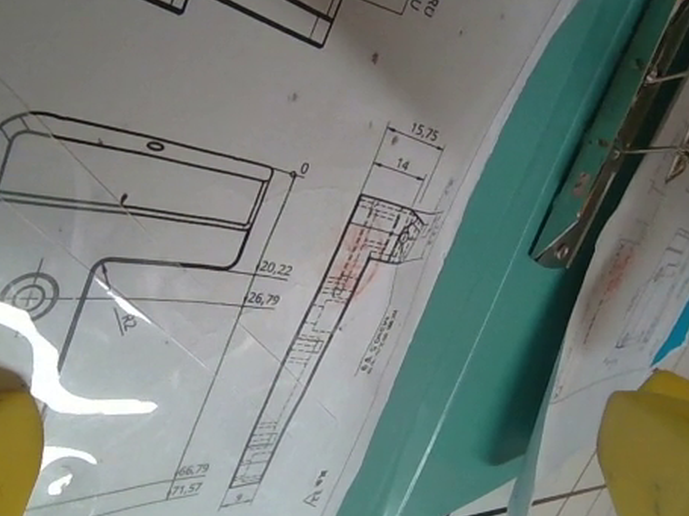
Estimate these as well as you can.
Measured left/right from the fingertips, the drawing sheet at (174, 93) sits 2 centimetres to the left.
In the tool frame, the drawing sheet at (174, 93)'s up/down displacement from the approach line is 5 centimetres up.
